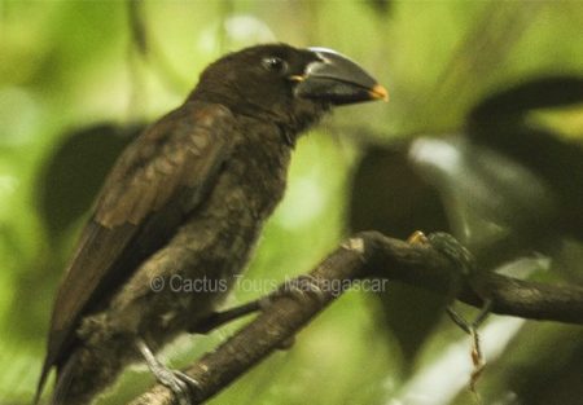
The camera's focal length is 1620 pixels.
Range to the bird at (188,211)? Reply in plain English. Answer: Its depth is about 445 mm.
I'd like the distance from the camera to the spot at (562,145). Reply in plain English. Answer: About 433 mm.
Along the viewing direction, how far away is the spot at (511,188)? Reply in plain English. Answer: About 430 mm from the camera.
Is distance camera to the spot at (174,130) smaller than 600 mm? Answer: yes
